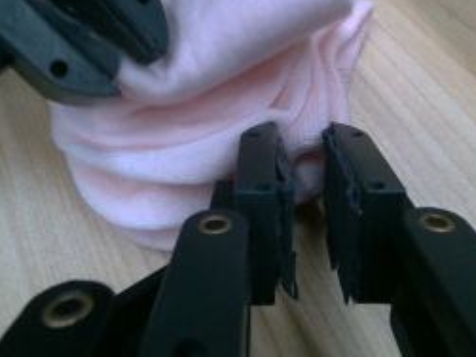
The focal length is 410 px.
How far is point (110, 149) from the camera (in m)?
0.098
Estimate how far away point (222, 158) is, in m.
0.090
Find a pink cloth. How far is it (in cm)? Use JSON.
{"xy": [266, 16], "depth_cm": 8.8}
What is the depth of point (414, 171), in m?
0.117
